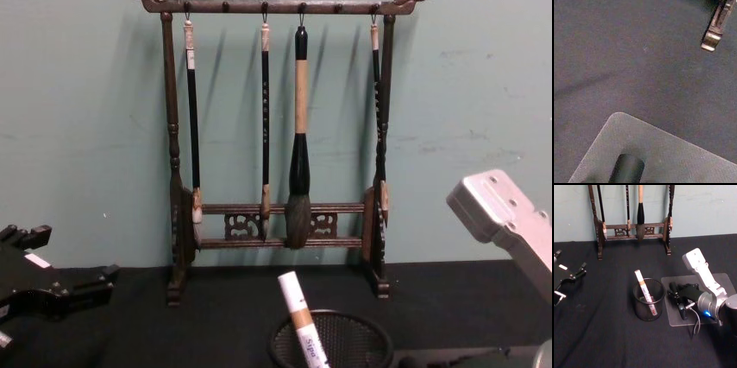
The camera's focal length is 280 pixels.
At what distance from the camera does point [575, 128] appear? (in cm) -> approximately 20.7 cm
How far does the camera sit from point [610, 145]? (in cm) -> approximately 20.4 cm
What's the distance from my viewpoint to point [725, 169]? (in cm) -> approximately 20.8 cm
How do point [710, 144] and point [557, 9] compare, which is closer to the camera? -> point [710, 144]
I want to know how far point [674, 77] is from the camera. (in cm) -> approximately 25.6 cm
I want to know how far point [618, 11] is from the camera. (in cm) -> approximately 30.3 cm
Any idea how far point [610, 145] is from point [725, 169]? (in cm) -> approximately 8.5 cm
